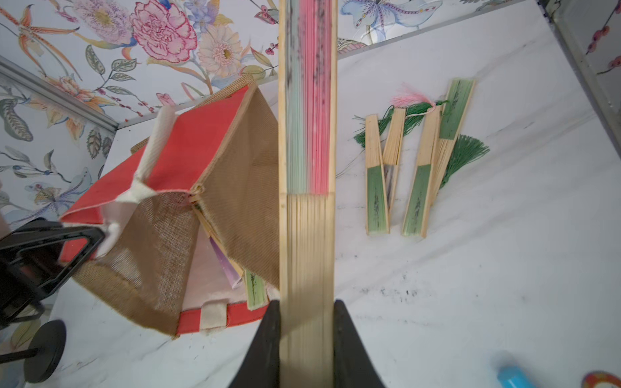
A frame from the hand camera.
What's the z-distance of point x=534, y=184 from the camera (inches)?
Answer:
12.2
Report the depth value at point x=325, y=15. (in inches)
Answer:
3.3
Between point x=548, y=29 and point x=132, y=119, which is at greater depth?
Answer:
point x=132, y=119
